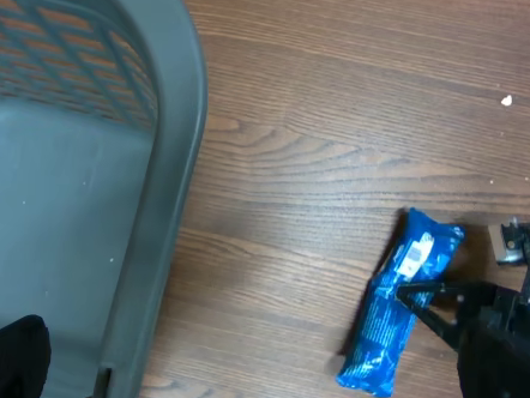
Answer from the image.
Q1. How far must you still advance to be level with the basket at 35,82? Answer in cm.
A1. 26.9 cm or so.

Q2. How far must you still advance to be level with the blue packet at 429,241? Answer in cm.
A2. 25.8 cm or so.

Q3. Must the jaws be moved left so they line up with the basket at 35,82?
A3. yes

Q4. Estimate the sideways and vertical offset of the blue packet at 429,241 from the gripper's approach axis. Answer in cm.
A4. Go 18.0 cm right and 13.3 cm down.

